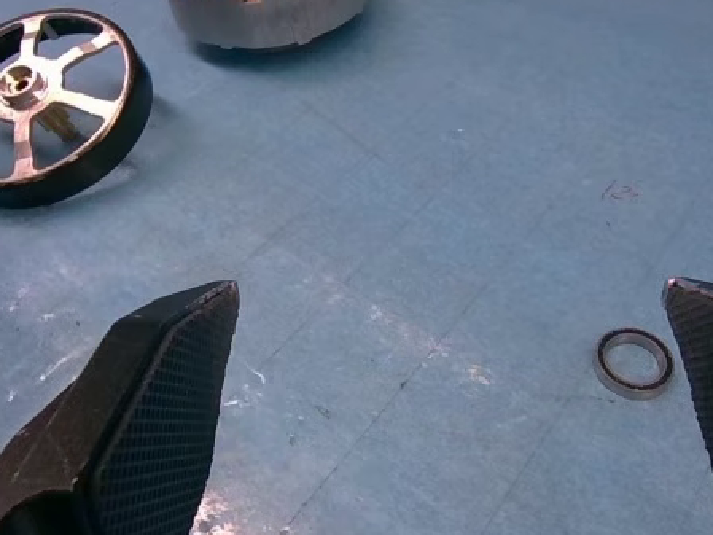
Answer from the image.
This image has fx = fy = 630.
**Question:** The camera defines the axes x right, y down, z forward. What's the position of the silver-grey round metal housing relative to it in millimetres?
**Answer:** (69, 43, 168)

